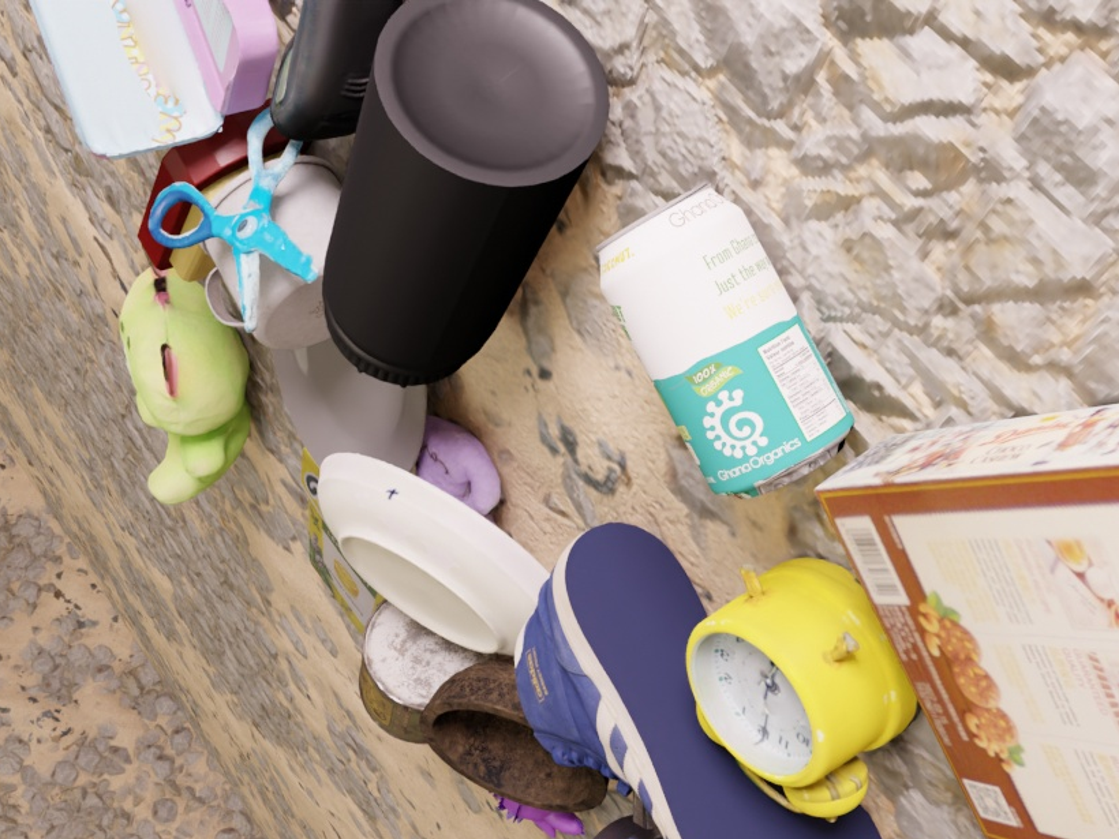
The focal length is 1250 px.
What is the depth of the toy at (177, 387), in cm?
100.0
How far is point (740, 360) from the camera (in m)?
0.408
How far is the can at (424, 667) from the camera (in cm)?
85.7
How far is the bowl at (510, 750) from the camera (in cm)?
77.3
